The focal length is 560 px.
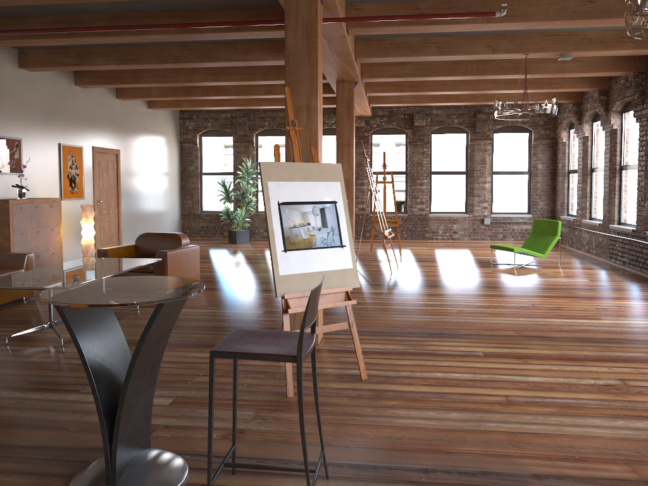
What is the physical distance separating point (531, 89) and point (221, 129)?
7620 mm

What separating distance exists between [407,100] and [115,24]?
6.83m

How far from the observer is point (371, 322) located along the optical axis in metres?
5.72

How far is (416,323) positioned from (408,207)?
8.45 m

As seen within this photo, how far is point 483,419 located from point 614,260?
7.70 meters

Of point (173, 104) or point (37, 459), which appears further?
point (173, 104)

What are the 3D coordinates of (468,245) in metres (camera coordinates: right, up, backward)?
(3.34, -0.67, -12.97)

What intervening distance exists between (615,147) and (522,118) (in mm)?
3204

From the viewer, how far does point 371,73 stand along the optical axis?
9060 mm

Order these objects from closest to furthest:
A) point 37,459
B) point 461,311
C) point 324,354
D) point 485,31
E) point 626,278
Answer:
1. point 37,459
2. point 324,354
3. point 461,311
4. point 485,31
5. point 626,278

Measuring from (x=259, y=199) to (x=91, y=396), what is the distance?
35.8 feet

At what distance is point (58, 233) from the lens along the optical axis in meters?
8.56

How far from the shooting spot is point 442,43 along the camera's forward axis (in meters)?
7.48

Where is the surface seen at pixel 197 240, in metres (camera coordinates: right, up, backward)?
(-3.20, -0.60, -14.22)

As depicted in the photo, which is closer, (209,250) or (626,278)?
(626,278)

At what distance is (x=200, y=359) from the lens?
4.50m

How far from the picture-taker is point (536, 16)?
19.4 ft

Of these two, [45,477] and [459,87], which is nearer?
[45,477]

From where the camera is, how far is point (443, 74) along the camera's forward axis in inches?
351

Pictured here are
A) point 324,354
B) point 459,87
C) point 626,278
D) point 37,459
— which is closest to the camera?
point 37,459

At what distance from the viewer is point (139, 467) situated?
8.52ft

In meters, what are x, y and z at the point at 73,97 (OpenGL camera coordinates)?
(-4.32, 2.06, -9.64)

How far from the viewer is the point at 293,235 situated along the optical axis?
3.94 metres
